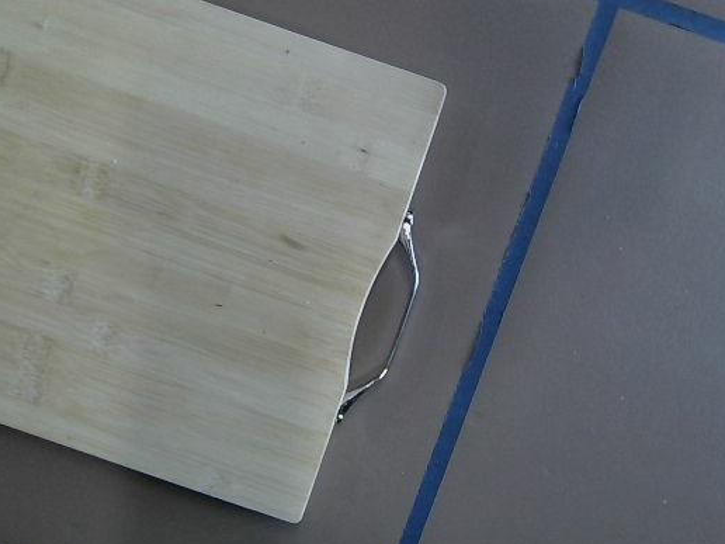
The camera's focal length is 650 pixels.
distance from camera to point (103, 423) (millimetres)? 343 millimetres
How far into the scene is point (586, 9), counting from the camera (millimetres)? 329 millimetres
Depth estimate for point (211, 277), please. I need it in millimetres. 334 millimetres
From where this photo was taken, how far away is point (75, 402) (millimetres)? 343 millimetres
